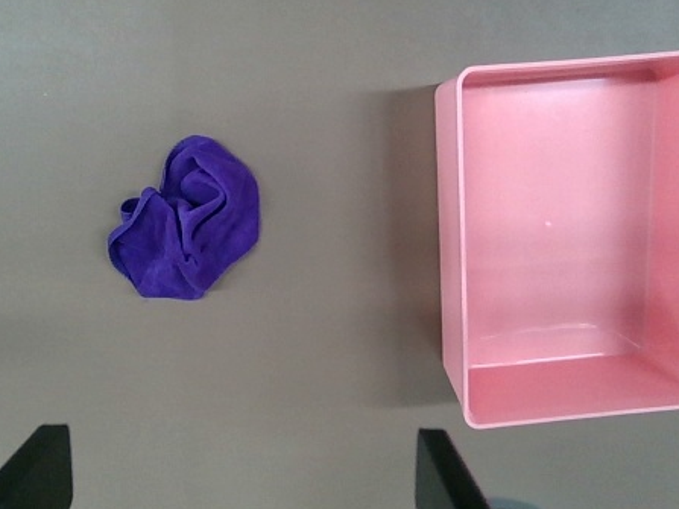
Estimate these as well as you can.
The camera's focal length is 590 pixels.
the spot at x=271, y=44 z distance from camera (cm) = 54.6
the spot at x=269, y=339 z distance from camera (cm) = 61.6
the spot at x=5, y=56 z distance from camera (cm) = 51.9
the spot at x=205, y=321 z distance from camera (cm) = 60.4
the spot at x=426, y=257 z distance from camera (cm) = 61.2
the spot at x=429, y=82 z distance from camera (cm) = 57.1
